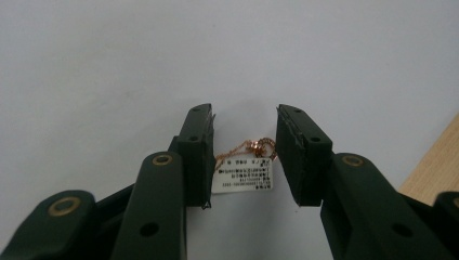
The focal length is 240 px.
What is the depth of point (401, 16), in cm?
15.2
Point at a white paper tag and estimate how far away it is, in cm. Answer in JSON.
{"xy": [244, 174], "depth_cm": 11.4}
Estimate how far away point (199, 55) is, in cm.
12.6
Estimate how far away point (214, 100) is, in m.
0.12
